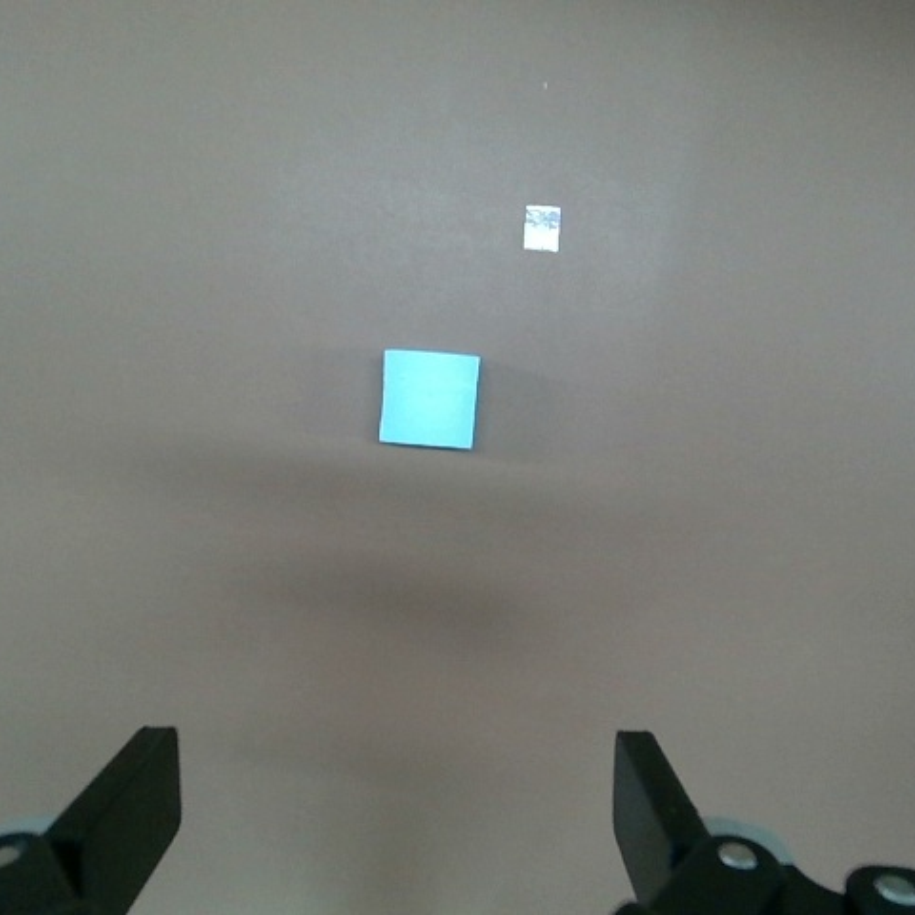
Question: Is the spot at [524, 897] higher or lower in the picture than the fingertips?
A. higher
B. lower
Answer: B.

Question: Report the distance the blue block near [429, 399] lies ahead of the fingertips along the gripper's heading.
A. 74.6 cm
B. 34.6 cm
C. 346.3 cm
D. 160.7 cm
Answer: B.

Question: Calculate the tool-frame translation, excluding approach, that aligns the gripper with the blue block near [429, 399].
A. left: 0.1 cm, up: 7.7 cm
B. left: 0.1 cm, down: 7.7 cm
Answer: A.

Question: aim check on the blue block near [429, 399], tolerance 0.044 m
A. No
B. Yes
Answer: A.

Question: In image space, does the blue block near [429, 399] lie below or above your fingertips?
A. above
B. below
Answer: A.

